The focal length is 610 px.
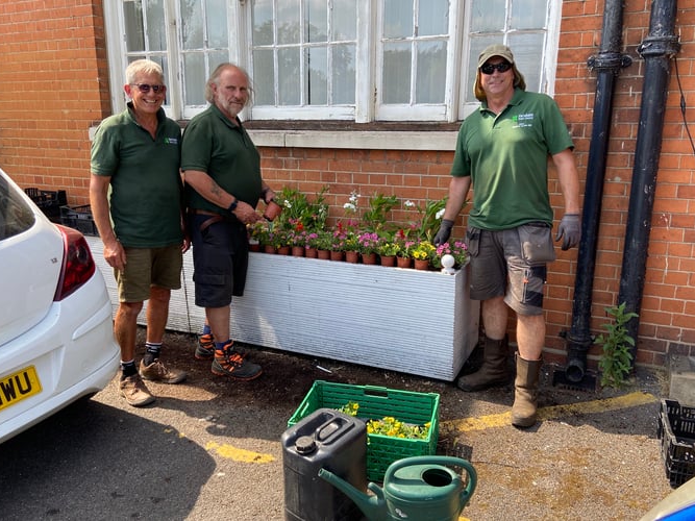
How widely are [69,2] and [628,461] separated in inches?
244

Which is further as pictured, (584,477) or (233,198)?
(233,198)

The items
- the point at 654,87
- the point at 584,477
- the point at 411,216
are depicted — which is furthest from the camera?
the point at 411,216

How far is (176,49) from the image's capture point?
5.90m

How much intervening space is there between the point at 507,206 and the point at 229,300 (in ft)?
6.58

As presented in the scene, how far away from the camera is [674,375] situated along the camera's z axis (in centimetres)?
394

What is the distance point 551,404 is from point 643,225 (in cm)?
134

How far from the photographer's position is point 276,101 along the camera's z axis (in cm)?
557

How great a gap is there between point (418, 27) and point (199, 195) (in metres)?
2.23

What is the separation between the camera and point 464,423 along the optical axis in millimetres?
3765

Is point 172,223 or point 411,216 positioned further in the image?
point 411,216

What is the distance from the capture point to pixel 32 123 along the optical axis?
21.5ft

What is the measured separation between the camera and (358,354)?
14.8 feet

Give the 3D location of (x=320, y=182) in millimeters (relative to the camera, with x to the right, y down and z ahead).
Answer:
(-234, -671, 5245)

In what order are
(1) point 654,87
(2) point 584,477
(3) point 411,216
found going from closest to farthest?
(2) point 584,477 → (1) point 654,87 → (3) point 411,216

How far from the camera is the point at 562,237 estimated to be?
382 centimetres

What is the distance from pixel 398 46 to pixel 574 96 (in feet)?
4.94

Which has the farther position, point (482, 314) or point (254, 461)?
point (482, 314)

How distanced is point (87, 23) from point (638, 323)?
5.61 m

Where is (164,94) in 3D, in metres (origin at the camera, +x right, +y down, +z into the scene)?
(-1.16, -1.06, 3.85)

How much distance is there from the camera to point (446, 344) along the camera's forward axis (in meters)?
4.18

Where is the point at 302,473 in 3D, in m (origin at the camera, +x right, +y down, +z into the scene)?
(-0.19, 0.89, 2.54)

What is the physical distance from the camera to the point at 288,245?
15.4 feet
